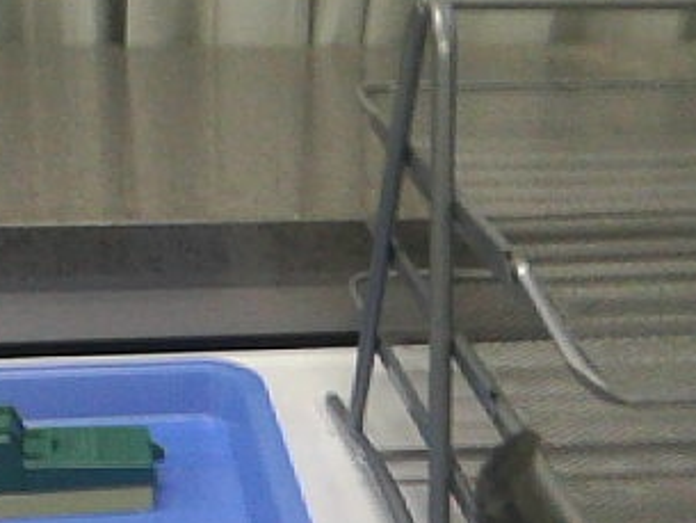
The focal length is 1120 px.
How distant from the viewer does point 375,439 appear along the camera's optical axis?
652 millimetres

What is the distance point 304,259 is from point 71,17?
1.681 ft

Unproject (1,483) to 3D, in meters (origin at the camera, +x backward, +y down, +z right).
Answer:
(-0.541, 0.110, -0.172)

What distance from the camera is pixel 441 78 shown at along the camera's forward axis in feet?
1.544

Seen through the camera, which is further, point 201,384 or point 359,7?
point 359,7

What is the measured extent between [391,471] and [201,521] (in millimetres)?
112

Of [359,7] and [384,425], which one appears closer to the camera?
[384,425]

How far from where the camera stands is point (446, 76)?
470 millimetres

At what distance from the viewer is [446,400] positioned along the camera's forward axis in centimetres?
48.8

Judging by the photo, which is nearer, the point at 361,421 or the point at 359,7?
the point at 361,421

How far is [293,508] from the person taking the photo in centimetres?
54.0

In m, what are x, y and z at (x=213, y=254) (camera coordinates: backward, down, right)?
(-0.737, -0.005, -0.088)

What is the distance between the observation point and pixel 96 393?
643mm

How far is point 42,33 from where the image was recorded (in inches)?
45.12

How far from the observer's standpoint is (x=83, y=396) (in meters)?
0.641

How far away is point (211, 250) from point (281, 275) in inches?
2.01

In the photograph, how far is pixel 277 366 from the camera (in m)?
0.746

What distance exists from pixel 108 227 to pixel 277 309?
0.418 ft

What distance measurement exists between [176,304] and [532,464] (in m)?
0.612

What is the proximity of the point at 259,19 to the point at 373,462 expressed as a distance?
25.61 inches

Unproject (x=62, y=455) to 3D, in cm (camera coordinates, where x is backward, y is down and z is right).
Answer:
(-55.8, 9.9, -14.5)
